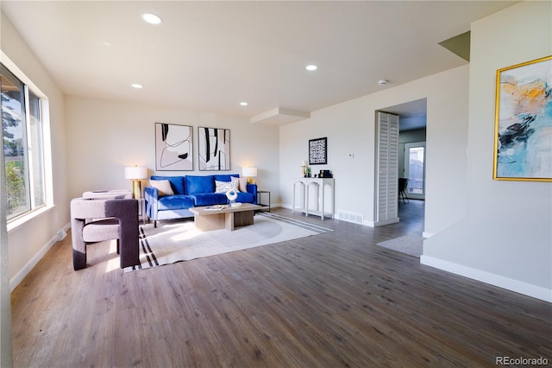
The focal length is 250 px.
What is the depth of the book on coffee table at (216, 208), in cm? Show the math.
Edges: (205, 207), (228, 206)
Physical size: about 41.1 cm
Size in pixels = sqrt((228 - 205)^2 + (207 - 206)^2) = 23 px
Distance = focal length * physical size / size in pixels = 250 * 41.1 / 23 = 446.7 cm
